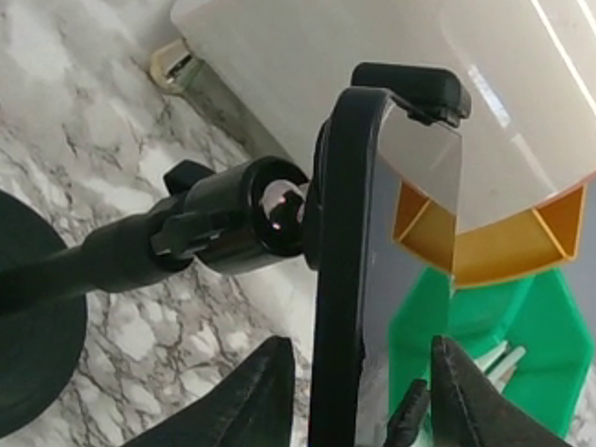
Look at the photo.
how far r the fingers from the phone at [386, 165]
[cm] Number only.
5

